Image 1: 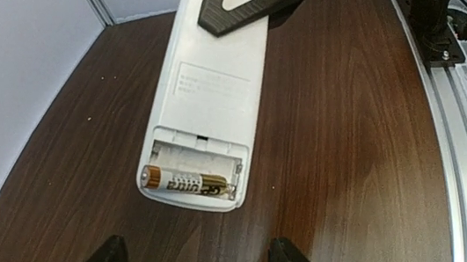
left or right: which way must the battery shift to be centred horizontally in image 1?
right
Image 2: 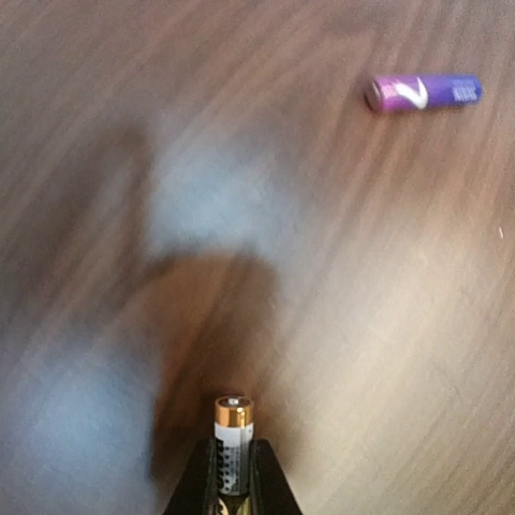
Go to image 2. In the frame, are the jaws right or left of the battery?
left
